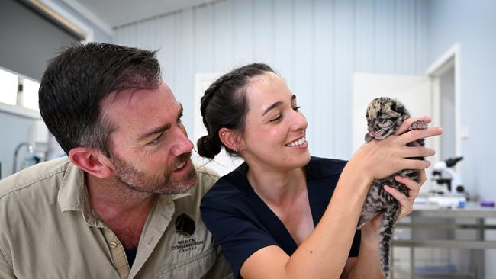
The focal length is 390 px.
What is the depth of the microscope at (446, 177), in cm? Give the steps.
Edge pixels: (452, 157), (452, 194)
True span ≈ 29.6 cm
Span in the image = 194 - 157 = 37 px
Depth = focal length · true span / span in the image = 390 · 29.6 / 37 = 312.0 cm
